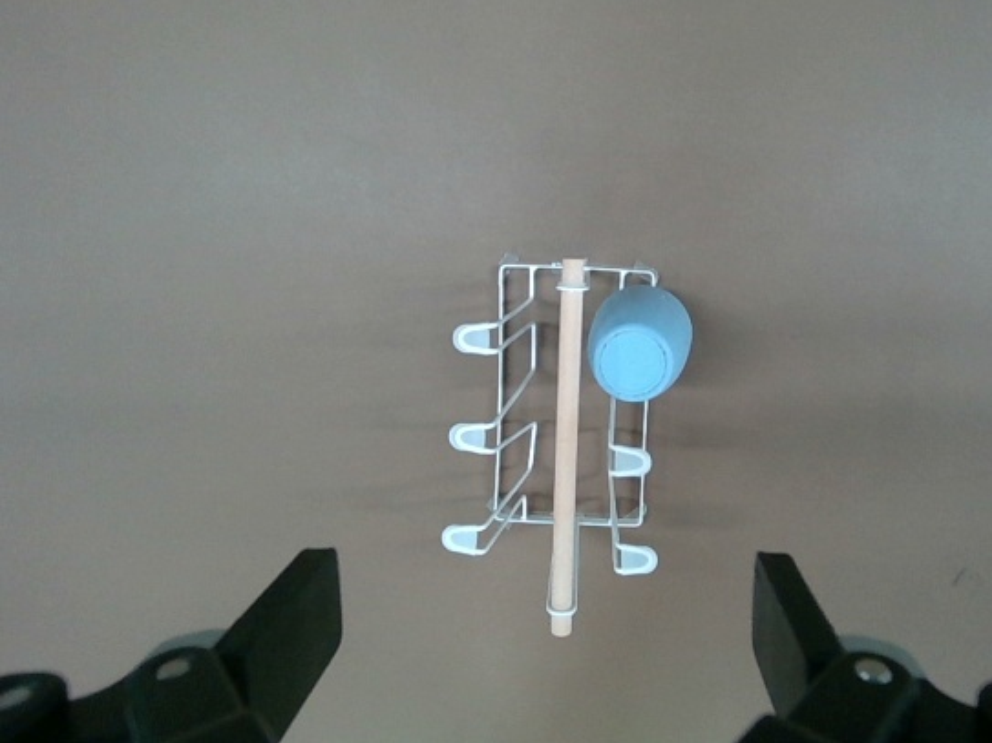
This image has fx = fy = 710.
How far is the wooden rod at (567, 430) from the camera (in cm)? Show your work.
True size ≈ 24.8 cm
Opposite edges: (561, 636), (573, 260)
Apparent size = √((573 - 561)² + (636 - 260)²) = 376 px
Depth = focal length · true size / apparent size = 710 · 24.8 / 376 = 46.8 cm
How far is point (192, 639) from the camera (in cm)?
65.7
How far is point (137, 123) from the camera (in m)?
0.598
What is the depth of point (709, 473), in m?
0.635
